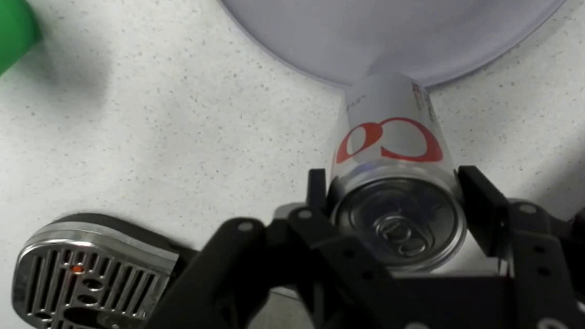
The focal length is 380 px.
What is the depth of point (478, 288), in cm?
8.9
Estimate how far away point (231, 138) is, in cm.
33.5
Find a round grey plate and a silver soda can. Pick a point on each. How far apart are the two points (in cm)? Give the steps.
Round grey plate: at (420, 21), depth: about 27.3 cm
Silver soda can: at (394, 189), depth: about 14.3 cm
Offset in the image plane: about 11.5 cm
Depth offset = 27.3 - 14.3 = 13.0 cm
Straight-line distance = sqrt(offset in the image plane^2 + depth offset^2) = sqrt(11.5^2 + 13.0^2) = 17.4 cm
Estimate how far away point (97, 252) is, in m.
0.35
